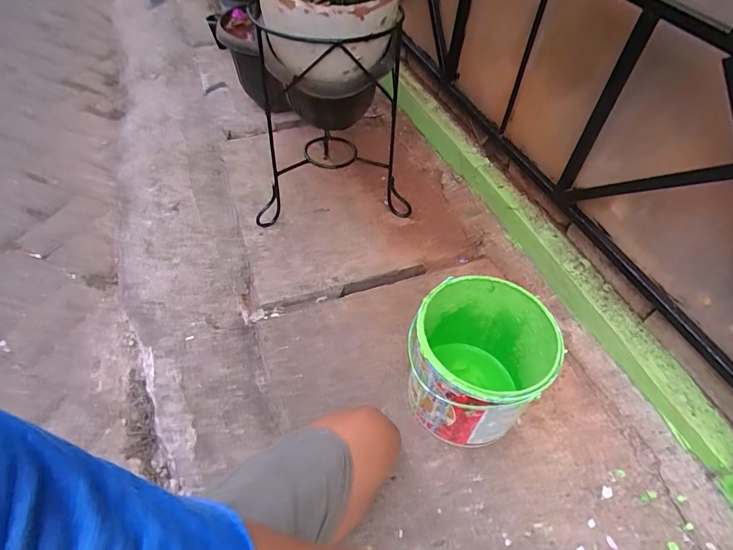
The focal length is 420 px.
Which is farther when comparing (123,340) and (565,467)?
(123,340)

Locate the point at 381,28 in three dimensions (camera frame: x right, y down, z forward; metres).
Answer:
(0.024, -0.379, 0.646)

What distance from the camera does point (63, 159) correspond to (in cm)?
125.6

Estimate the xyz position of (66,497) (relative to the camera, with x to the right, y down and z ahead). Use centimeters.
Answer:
(-11.1, 8.3, 15.5)

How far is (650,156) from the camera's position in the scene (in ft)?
2.11

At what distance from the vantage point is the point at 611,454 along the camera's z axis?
2.080 ft

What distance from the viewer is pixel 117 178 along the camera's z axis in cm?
119.4

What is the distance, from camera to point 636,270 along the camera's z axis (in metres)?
0.70

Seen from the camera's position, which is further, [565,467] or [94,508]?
[565,467]

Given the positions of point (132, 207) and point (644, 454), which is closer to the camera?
point (644, 454)

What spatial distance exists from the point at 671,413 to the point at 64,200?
144.0cm

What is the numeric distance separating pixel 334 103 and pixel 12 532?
701 millimetres

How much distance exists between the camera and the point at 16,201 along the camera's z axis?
1.14m

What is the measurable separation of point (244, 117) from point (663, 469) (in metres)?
1.26

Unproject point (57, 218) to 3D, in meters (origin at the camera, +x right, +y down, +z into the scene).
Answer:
(-0.810, -0.147, 1.098)

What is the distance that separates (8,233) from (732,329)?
1.50 meters

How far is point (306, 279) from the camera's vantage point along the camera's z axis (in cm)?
84.7

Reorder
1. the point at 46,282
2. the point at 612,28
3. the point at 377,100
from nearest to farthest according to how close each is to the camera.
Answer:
the point at 612,28, the point at 46,282, the point at 377,100

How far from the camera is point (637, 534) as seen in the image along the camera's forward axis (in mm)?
566

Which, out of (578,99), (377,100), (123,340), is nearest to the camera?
(578,99)

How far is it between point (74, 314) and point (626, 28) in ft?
3.83

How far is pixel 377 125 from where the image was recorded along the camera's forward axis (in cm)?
124.6

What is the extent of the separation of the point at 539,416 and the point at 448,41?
2.847 ft
